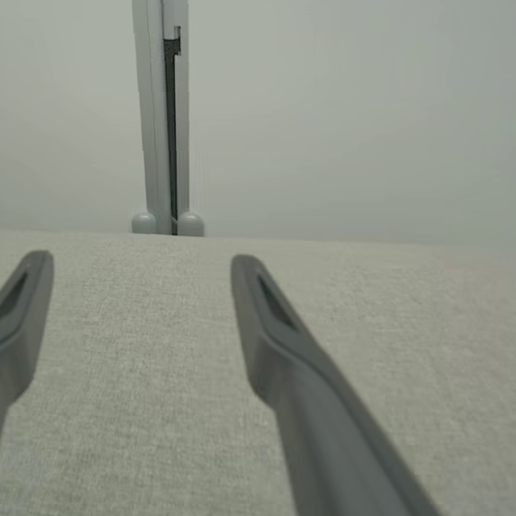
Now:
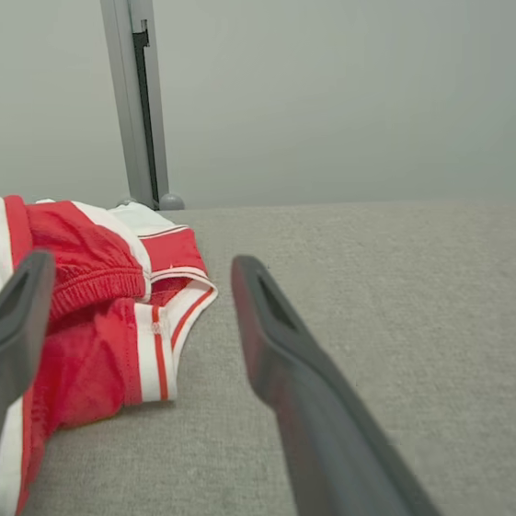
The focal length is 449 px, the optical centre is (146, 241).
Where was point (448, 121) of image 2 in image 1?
[498, 157]
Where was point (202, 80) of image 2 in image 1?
[234, 95]
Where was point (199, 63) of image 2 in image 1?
[232, 76]
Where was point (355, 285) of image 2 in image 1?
[414, 356]
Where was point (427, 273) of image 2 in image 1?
[498, 346]
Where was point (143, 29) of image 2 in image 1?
[175, 36]
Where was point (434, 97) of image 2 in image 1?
[485, 131]
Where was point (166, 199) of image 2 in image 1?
[186, 217]
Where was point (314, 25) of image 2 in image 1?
[360, 44]
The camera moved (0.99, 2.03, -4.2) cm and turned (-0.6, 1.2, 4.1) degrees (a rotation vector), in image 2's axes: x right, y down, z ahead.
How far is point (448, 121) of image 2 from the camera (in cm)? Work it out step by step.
Same point in image 1: (498, 157)
Lens distortion: too large to triangulate
Estimated depth ≈ 58.9 cm
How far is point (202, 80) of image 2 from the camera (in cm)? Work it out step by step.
Same point in image 1: (234, 95)
Lens distortion: small
With the camera's turn undone = (234, 95) rotated by (0.6, -1.2, -4.1) degrees = (214, 85)
Disparity in x = 214 - 202 = 12 px
Pixels from centre = 214 - 146 = 68 px
Depth = (focal length · move right - pixels from centre · move ahead) / disparity = (449 · 0.99 - 68 · (-4.2)) / 12 = (444.51 - (-285.6)) / 12 = 730.11 / 12 = 60.8 cm
